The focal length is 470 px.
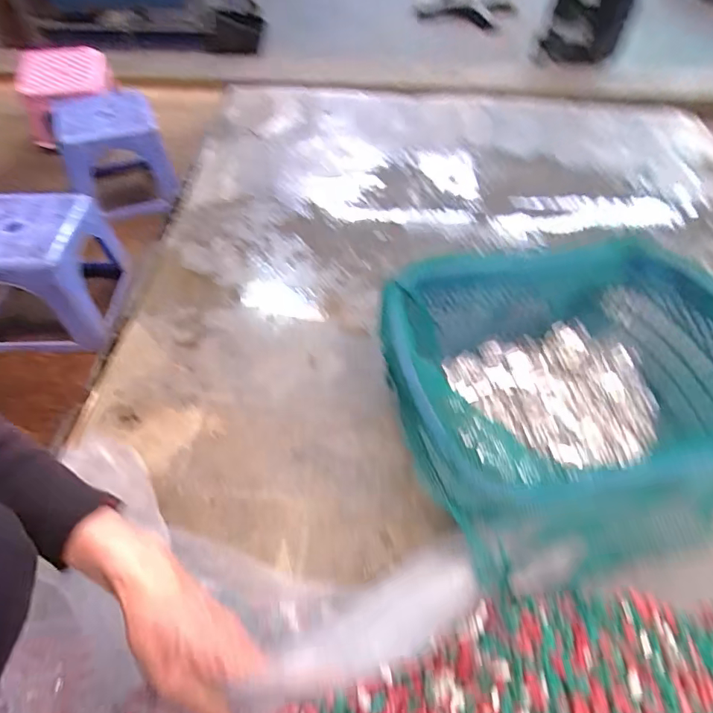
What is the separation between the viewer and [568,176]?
4.347 feet

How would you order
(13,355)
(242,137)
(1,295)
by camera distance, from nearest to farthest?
1. (13,355)
2. (1,295)
3. (242,137)

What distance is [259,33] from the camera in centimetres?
204.5

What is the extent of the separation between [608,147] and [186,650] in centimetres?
173.6

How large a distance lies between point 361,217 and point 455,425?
895mm

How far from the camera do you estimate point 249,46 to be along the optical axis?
208.6cm

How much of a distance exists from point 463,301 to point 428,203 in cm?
74.0

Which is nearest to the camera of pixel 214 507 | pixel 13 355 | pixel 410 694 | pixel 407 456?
pixel 410 694

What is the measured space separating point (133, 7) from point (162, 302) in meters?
2.22

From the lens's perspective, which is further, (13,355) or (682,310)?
(13,355)

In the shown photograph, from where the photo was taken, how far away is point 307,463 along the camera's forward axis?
641 mm

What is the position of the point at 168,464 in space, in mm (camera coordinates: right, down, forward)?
(-255, 147, 624)

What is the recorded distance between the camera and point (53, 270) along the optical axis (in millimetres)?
786

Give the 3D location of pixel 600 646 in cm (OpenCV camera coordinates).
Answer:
(26.4, 31.5, 51.6)

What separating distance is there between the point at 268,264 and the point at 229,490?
1.590 ft

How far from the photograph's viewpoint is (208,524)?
58.1 centimetres

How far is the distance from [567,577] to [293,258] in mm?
725

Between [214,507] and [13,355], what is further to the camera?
[13,355]

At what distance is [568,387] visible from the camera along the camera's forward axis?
723 millimetres

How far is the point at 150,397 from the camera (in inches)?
26.87

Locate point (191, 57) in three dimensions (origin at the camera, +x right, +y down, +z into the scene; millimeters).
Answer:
(-740, -1335, 2084)

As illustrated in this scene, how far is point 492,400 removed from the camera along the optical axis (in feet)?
2.36

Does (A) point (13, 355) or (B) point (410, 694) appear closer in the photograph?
(B) point (410, 694)
